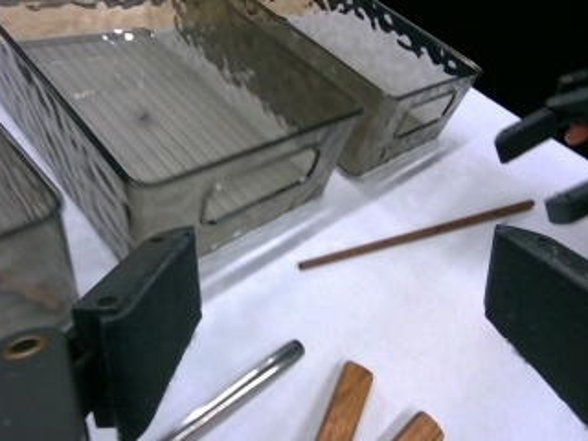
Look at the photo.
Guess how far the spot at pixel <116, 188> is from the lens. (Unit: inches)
About 6.8 inches from the camera.
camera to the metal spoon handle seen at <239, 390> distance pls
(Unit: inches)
Estimated at 7.6 inches.
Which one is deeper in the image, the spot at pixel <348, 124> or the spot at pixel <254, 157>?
That's the spot at pixel <348, 124>.
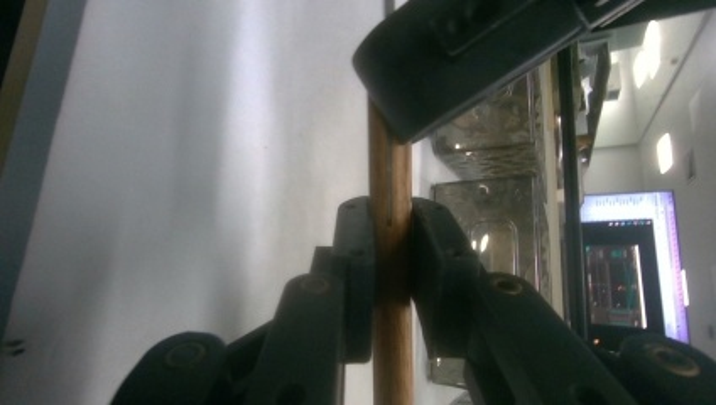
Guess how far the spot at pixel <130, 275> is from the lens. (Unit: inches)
About 3.4 inches from the camera.
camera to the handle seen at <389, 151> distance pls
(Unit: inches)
Estimated at 3.1 inches.
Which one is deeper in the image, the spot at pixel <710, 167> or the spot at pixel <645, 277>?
That's the spot at pixel <710, 167>.
